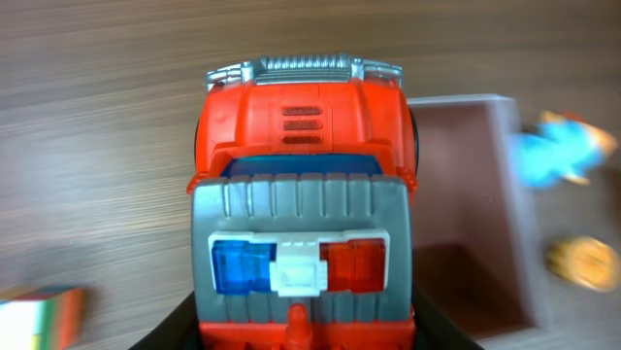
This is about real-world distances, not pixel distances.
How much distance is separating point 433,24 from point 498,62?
88 mm

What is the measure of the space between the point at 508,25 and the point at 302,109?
1.352 feet

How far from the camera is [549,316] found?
33.8 centimetres

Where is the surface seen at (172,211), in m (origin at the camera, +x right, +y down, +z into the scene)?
(-0.132, 0.033, 0.298)

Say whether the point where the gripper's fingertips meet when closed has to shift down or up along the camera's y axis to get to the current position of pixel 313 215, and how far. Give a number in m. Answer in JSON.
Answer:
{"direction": "up", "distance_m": 0.026}

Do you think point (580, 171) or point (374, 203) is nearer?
point (374, 203)

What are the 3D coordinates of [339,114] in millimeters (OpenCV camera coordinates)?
(7, -15, 75)

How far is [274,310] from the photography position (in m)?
0.06

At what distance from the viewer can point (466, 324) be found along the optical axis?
27.5cm

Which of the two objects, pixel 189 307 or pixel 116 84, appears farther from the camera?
pixel 116 84

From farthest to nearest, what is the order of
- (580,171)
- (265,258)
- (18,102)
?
(580,171) > (18,102) > (265,258)

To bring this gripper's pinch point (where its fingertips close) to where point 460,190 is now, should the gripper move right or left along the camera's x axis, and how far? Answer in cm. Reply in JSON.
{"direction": "right", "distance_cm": 16.2}

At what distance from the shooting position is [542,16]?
379 mm

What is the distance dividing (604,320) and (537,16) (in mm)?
358

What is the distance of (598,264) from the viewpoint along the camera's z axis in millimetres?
325

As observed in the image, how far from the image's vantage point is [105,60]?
305mm

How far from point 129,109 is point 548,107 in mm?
459

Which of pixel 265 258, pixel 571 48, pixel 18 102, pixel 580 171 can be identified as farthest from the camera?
pixel 571 48

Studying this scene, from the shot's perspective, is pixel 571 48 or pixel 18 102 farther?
pixel 571 48

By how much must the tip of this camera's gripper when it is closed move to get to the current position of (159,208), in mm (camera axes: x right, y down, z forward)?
(-142, -3, 201)

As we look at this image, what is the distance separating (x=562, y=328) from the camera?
338 mm

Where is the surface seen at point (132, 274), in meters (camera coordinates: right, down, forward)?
(-0.164, 0.090, 0.287)

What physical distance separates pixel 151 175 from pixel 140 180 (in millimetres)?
11

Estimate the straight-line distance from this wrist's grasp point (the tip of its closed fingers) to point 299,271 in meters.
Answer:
0.04

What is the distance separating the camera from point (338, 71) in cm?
8.1

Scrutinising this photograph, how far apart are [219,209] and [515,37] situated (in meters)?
0.44

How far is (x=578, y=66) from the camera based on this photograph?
37.8 centimetres
